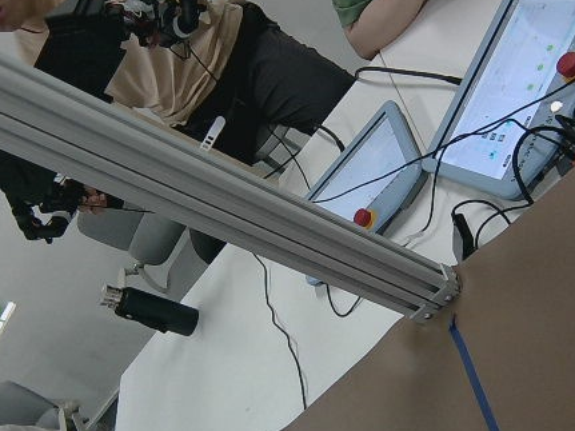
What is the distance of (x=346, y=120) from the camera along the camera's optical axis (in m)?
1.244

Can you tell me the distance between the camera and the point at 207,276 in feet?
5.117

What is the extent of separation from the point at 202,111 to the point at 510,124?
1.022 meters

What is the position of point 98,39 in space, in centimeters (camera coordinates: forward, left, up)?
(109.1, 32.2, 30.1)

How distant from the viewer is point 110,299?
1.420 metres

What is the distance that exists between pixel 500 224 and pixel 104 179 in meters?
0.497

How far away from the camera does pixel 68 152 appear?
18.97 inches

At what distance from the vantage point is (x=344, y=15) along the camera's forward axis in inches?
47.29

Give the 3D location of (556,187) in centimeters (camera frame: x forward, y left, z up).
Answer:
(59.2, -26.5, 2.8)

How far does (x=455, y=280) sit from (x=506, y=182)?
0.189 metres

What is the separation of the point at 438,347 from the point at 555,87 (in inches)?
14.14

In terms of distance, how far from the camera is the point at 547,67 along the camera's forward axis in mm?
773

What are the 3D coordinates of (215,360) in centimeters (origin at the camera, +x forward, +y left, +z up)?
(133.9, 15.5, -31.4)

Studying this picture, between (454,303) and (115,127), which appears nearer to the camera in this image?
(115,127)

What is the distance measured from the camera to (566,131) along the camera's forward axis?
24.72 inches

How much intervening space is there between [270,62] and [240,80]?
4.04 inches

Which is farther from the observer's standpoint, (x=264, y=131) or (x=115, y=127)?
(x=264, y=131)

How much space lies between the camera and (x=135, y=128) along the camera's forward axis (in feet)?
1.608

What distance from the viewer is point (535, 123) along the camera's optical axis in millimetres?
753

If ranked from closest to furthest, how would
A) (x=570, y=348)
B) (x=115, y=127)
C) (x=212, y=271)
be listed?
1. (x=115, y=127)
2. (x=570, y=348)
3. (x=212, y=271)

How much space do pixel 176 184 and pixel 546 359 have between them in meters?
0.354

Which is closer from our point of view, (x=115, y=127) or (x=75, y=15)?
(x=115, y=127)

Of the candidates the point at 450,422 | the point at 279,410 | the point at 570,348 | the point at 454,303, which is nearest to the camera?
the point at 570,348
